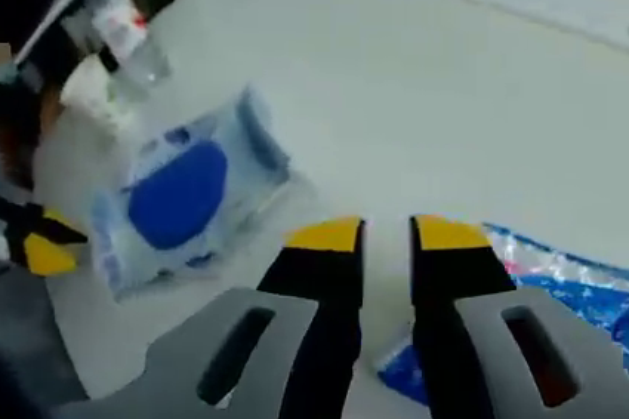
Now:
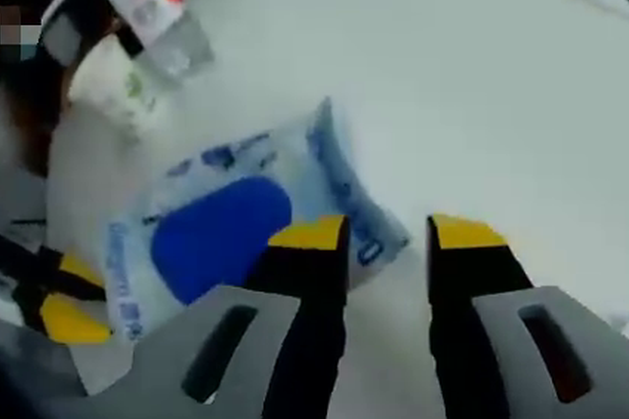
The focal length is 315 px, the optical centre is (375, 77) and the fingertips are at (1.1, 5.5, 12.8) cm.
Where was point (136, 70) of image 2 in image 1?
[113, 82]
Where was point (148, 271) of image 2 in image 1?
[126, 230]
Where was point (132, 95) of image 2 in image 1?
[110, 100]
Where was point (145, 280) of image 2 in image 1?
[124, 237]
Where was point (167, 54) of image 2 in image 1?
[137, 69]
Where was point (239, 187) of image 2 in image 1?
[192, 153]
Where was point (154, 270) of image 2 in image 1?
[131, 228]
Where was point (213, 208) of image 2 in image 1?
[175, 173]
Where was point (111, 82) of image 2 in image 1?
[94, 90]
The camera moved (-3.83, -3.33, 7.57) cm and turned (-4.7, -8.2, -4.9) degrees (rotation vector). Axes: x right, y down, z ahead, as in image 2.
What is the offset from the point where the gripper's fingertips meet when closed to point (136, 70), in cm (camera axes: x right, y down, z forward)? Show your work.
Match in image 1: (113, 82)
Lens distortion: too large to triangulate
Depth ≈ 20.9 cm
Right of the camera ≈ -20.1 cm
Down from the camera ≈ -0.6 cm
Offset = (right, down, depth) − fingertips = (-20.1, -0.6, 20.9) − (1.1, 5.5, 12.8) = (-21.2, -6.1, 8.1) cm
Is that point where the fingertips would close? no
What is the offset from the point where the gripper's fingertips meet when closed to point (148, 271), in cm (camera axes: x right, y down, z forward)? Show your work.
Match in image 1: (126, 230)
Lens distortion: too large to triangulate
Depth ≈ 13.8 cm
Right of the camera ≈ -15.2 cm
Down from the camera ≈ 13.1 cm
Offset = (right, down, depth) − fingertips = (-15.2, 13.1, 13.8) − (1.1, 5.5, 12.8) = (-16.3, 7.6, 1.0) cm
Is that point where the fingertips would close? no
